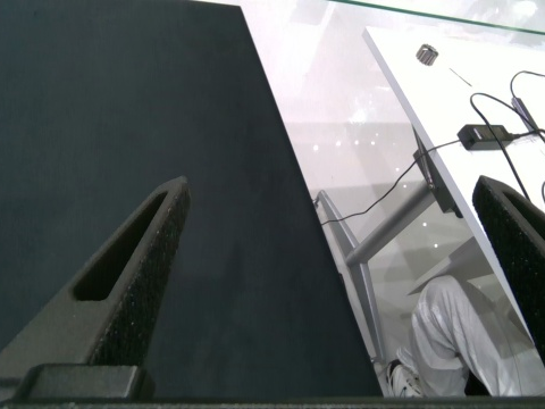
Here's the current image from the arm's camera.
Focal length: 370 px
distance from the spot at pixel (221,231) to the spot at pixel (24,30)?
a: 9.8 inches
b: 18.0 inches
b

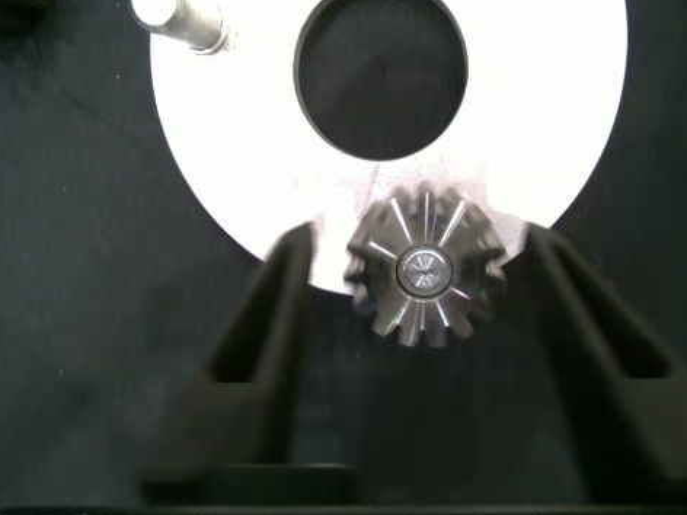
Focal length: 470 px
distance from the spot at pixel (127,351) to the spot at pixel (150,248)?
a: 1.7 inches
b: 2.5 inches
c: 1.1 inches
a

